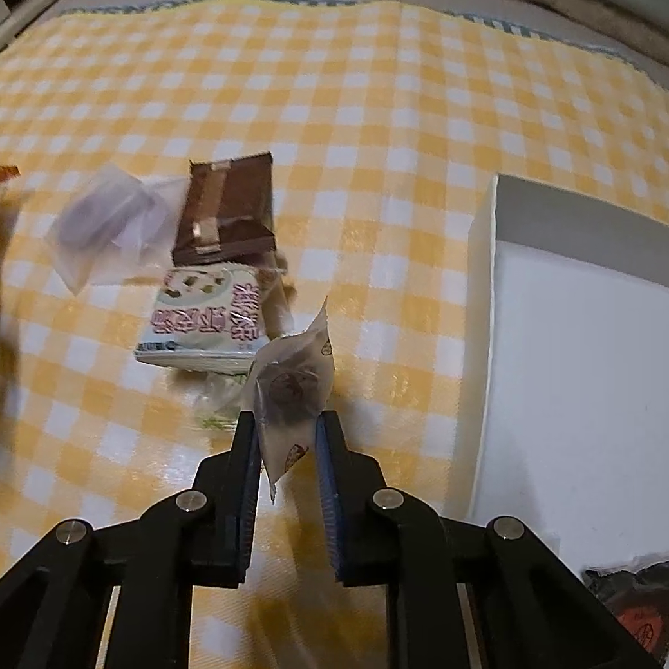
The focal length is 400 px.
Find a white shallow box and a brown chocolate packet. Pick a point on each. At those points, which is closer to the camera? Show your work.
White shallow box: pixel (615, 259), depth ≈ 16.1 cm
Brown chocolate packet: pixel (226, 211), depth ≈ 20.4 cm
Compare the depths: 16.1 < 20.4
Closer: white shallow box
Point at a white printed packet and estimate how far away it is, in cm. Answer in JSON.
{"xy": [203, 317], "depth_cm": 16.0}
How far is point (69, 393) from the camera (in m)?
0.19
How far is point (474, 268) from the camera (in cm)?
17.1
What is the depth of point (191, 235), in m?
0.20
